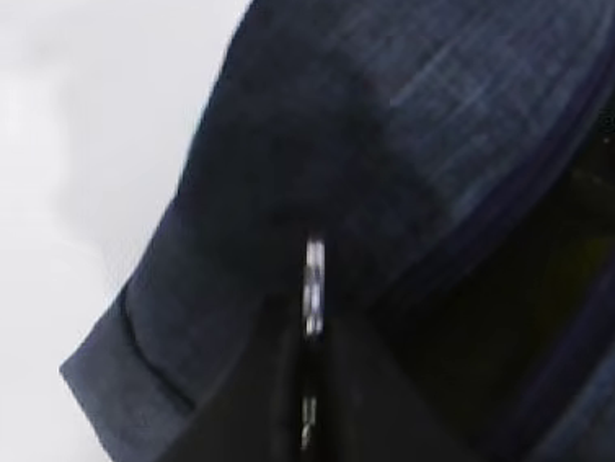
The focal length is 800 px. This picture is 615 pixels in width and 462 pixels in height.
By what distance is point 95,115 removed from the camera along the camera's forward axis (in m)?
0.373

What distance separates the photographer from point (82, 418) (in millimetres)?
284

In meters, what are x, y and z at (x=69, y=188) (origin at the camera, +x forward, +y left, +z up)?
(0.346, 0.102, 0.018)

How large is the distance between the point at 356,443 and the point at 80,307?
0.814 feet

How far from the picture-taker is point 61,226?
13.14 inches

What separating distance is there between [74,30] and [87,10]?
1.7cm

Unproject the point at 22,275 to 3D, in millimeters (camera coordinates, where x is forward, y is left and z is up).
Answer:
(319, 112, -17)

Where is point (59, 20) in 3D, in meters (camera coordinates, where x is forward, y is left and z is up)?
(0.413, 0.129, 0.109)

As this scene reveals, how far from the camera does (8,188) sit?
1.131 feet

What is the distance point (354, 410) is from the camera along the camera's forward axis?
0.283ft

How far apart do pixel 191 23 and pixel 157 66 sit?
3.7cm

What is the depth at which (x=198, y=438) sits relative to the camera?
3.22 inches

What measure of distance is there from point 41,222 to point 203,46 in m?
0.128

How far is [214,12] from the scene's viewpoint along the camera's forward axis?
0.422m

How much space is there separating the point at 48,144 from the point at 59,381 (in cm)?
11.9

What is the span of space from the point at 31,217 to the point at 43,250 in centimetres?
1.9

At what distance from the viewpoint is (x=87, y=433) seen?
28.1 centimetres

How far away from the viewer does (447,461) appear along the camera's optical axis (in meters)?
0.077
